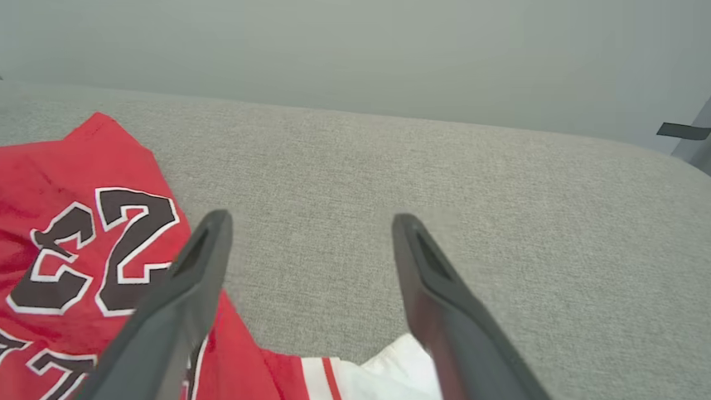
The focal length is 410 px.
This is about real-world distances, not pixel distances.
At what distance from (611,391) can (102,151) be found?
0.336 m

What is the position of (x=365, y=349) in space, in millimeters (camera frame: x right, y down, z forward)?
(4, 78, 216)

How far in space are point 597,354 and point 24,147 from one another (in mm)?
374

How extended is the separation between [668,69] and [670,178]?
254mm

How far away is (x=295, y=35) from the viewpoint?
0.575m

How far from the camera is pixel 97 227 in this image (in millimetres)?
213

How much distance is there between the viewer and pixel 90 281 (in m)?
0.191

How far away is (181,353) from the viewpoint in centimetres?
7.2

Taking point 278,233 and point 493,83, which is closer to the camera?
point 278,233

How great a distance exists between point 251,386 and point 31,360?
0.099 meters

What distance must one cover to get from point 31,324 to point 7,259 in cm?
4.4

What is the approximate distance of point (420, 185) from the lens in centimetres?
32.7

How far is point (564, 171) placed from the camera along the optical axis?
0.370 meters

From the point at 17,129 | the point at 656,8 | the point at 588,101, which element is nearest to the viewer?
the point at 17,129

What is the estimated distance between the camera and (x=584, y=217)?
32.2cm

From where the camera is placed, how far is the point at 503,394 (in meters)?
0.067

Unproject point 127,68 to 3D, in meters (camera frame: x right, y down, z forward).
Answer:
(-0.391, -0.227, 0.643)

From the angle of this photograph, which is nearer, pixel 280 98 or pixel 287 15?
pixel 287 15

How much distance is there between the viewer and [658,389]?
225 millimetres

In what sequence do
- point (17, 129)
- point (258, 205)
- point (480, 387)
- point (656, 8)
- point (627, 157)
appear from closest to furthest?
point (480, 387) < point (258, 205) < point (17, 129) < point (627, 157) < point (656, 8)

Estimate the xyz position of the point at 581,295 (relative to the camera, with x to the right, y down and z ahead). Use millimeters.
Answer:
(133, 57, 264)

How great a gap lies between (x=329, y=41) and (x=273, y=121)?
24.0cm

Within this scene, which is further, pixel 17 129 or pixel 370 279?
pixel 17 129
